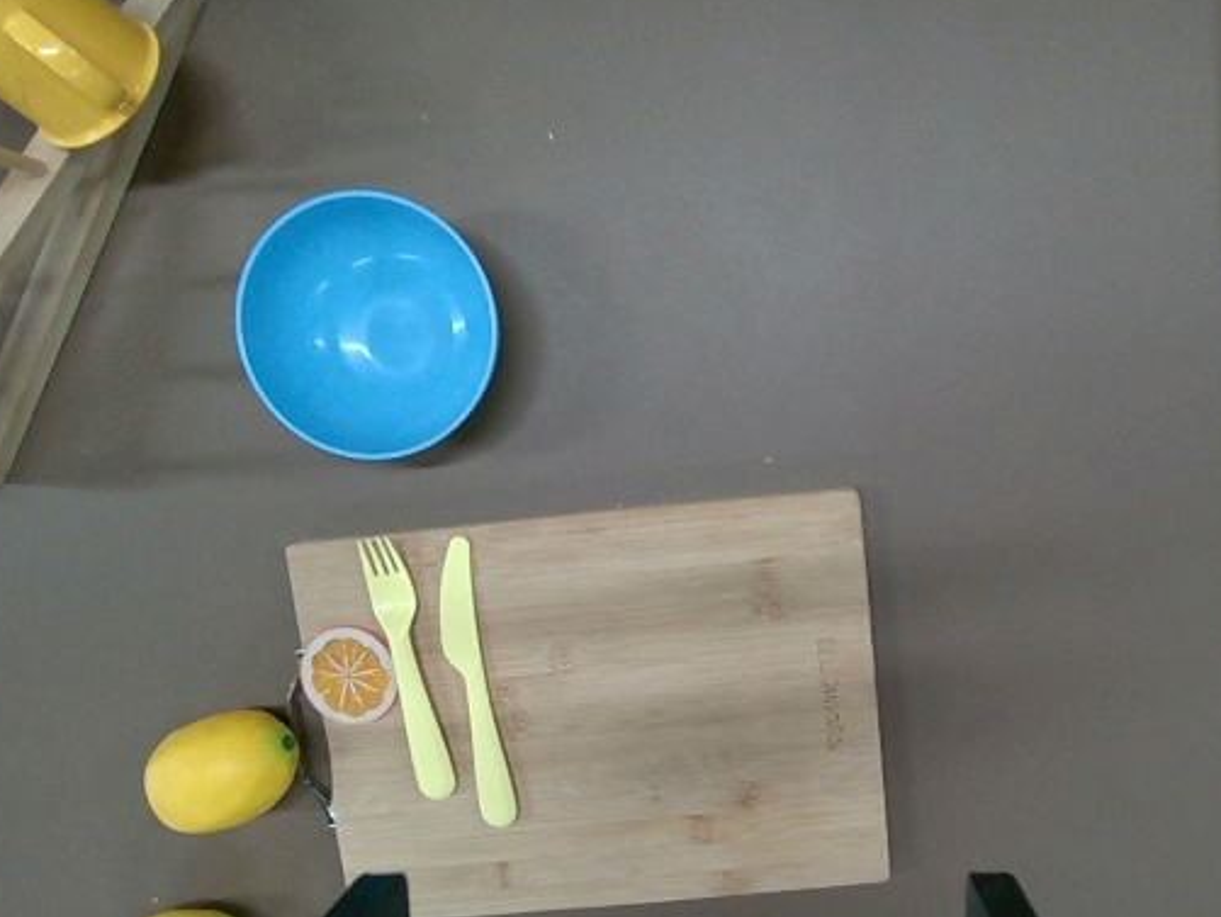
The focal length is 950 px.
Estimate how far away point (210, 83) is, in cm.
51.4
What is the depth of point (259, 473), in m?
0.545
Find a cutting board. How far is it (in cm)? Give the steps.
Pixel: (679, 650)
Opposite edges: (326, 732), (873, 685)
Size in pixels = sqrt((873 - 326)^2 + (732 - 685)^2) = 549 px
Actual size: about 32.3 cm
Distance = focal length * actual size / size in pixels = 950 * 32.3 / 549 = 55.9 cm
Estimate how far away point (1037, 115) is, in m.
0.509
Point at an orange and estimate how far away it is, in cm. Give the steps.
Pixel: (344, 667)
Opposite edges: (347, 628), (347, 721)
Size in pixels = 721 - 628 = 93 px
Actual size: about 5.5 cm
Distance = focal length * actual size / size in pixels = 950 * 5.5 / 93 = 56.2 cm
